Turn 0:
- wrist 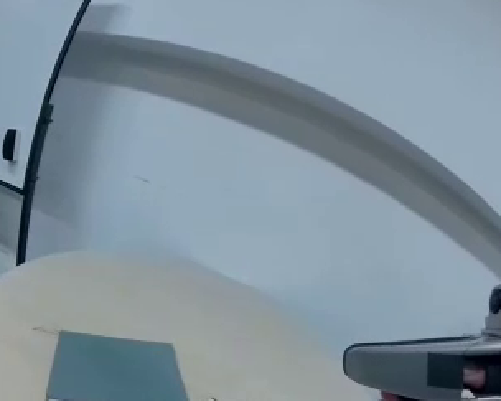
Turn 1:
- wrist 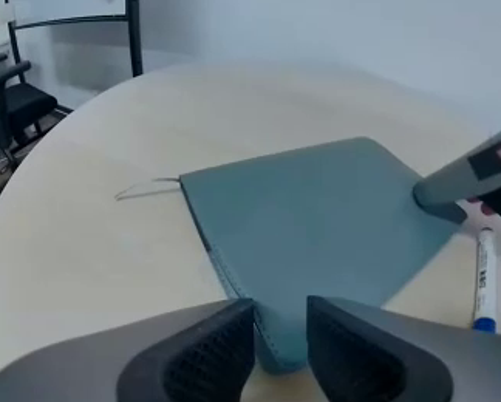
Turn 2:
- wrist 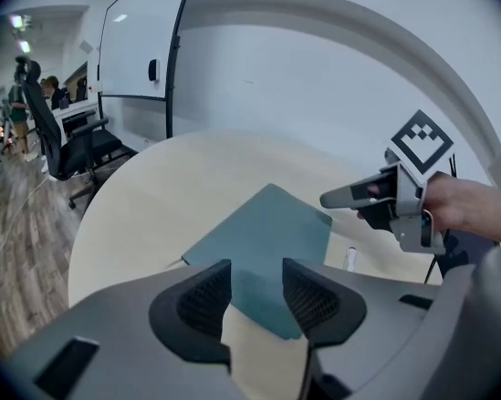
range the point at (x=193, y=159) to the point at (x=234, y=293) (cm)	31.7
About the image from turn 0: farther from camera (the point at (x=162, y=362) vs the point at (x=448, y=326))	point at (x=448, y=326)
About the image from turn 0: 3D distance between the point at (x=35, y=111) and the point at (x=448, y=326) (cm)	192.8
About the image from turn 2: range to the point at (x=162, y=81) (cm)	50.7
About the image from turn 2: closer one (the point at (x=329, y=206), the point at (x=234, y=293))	point at (x=234, y=293)
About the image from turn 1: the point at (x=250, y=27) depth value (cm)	72.2
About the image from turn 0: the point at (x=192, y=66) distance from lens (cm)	102.0
